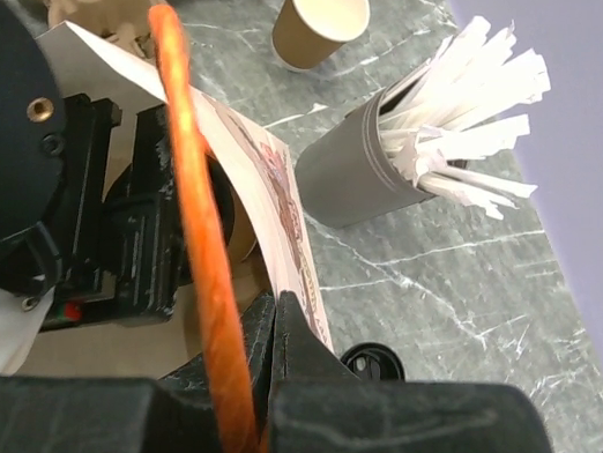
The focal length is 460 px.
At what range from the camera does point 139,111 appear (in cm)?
20.8

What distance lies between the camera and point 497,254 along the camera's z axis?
628 millimetres

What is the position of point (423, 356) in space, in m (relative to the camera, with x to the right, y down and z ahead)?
(0.147, 0.157, 0.544)

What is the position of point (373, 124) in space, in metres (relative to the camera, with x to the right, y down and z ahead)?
(0.059, -0.084, 0.380)

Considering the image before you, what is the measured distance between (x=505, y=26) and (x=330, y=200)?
0.389m

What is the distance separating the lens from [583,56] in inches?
22.31

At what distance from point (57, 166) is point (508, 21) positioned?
68.5cm

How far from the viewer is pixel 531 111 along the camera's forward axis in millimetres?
645

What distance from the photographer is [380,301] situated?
532mm

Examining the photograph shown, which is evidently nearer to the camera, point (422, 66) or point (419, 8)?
point (422, 66)

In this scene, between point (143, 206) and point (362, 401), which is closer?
point (362, 401)

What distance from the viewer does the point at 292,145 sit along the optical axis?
518 millimetres

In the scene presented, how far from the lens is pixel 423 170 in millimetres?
329

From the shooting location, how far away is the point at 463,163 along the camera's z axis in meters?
0.418

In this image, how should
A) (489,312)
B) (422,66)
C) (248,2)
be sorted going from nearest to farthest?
(422,66) < (248,2) < (489,312)

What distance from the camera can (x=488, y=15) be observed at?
2.123 feet

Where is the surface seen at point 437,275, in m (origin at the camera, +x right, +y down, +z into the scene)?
(0.171, 0.062, 0.575)

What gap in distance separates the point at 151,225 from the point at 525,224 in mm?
621

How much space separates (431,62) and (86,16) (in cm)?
30.1

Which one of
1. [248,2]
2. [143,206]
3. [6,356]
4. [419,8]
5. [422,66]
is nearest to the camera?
[6,356]

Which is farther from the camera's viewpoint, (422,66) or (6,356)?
(422,66)

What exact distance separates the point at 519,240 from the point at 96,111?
616 mm

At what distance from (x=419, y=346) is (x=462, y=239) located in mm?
157
